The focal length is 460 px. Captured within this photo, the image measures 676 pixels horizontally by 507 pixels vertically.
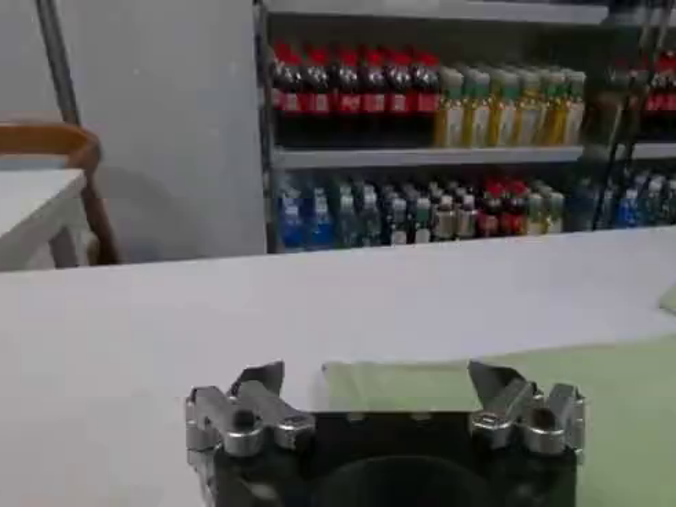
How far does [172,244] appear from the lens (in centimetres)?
182.9

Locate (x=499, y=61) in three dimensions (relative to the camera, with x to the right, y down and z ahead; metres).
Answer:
(0.545, -0.648, 1.518)

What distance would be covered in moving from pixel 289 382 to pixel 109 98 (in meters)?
1.585

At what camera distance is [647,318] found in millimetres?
378

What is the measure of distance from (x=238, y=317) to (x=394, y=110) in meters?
0.929

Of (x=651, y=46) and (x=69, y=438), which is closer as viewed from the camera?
(x=69, y=438)

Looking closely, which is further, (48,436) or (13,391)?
(13,391)

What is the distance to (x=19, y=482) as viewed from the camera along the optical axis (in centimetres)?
23.8

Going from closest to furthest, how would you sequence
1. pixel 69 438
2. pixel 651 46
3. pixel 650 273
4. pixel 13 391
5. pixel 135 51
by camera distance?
pixel 69 438 → pixel 13 391 → pixel 650 273 → pixel 651 46 → pixel 135 51

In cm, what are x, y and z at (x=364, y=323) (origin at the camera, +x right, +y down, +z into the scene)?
(2.2, 5.7, 37.0)

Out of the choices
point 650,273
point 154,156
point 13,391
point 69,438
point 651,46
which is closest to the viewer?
point 69,438

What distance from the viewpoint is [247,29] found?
4.953ft

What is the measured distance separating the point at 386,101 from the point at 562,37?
663 millimetres

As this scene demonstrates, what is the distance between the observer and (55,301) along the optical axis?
40.0 centimetres

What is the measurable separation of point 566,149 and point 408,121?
18.53 inches

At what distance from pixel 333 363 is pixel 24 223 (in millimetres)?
480

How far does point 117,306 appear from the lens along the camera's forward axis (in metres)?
0.393

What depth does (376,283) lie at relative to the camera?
431 millimetres

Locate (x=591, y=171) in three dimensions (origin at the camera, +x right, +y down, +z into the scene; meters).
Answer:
(0.738, -0.238, 1.296)

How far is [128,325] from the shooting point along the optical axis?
1.201 ft

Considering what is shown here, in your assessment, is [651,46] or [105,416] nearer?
[105,416]

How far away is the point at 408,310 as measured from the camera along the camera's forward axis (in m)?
0.387

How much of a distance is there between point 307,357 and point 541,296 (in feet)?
0.741
